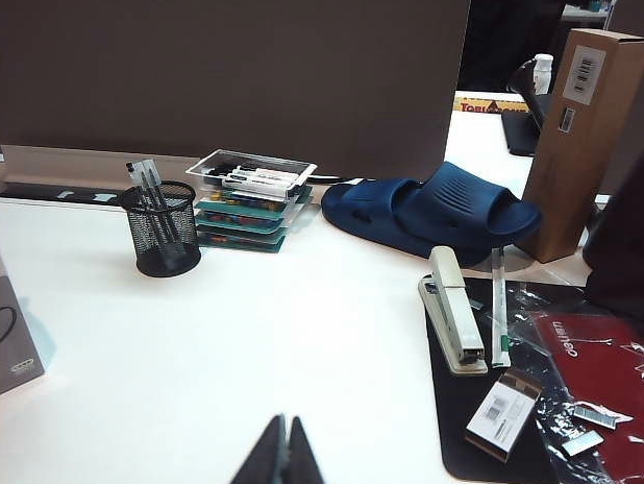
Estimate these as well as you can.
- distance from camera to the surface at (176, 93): 81 cm.
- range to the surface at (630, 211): 59 cm.
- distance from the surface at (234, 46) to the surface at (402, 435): 62 cm.
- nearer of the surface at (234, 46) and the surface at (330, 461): The surface at (330, 461).
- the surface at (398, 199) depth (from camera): 69 cm.
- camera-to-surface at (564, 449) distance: 41 cm.
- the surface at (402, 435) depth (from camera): 43 cm.
